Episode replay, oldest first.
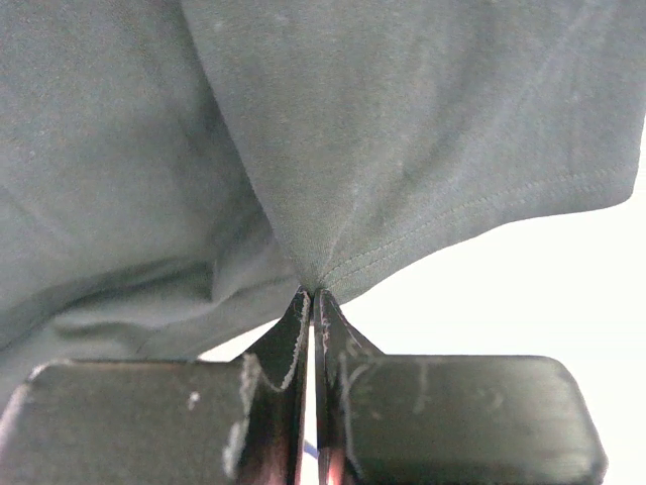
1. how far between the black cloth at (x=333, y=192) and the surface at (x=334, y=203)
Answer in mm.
5
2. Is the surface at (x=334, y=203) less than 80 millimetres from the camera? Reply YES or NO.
NO
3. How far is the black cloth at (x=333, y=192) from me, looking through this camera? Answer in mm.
165
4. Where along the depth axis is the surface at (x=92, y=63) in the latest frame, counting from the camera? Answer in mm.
129
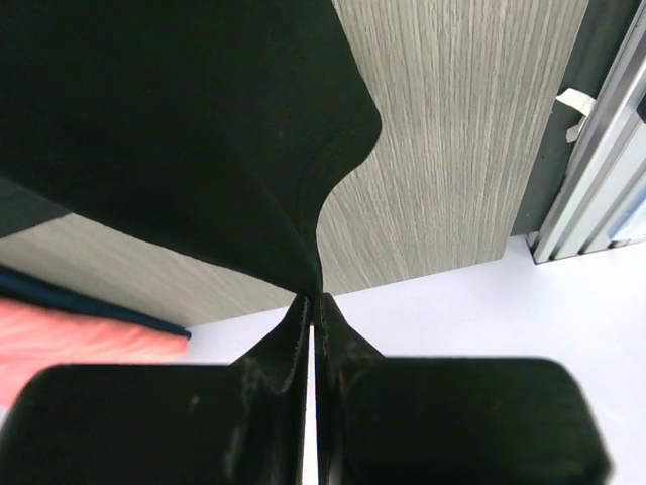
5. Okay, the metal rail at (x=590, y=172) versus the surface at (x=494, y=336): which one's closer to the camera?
metal rail at (x=590, y=172)
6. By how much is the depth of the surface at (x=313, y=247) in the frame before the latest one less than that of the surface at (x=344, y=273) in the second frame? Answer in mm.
218
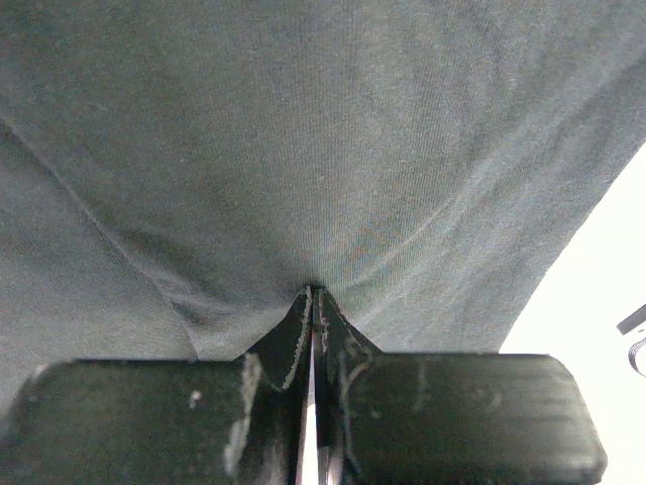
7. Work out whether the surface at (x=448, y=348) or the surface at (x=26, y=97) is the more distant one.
surface at (x=448, y=348)
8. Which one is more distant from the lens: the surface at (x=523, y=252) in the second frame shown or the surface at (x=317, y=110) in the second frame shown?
surface at (x=523, y=252) in the second frame shown
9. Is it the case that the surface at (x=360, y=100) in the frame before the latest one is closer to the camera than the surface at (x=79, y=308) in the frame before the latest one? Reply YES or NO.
YES
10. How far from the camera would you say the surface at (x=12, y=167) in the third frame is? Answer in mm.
92
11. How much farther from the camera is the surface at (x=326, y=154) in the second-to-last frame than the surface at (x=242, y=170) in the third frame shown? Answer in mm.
92
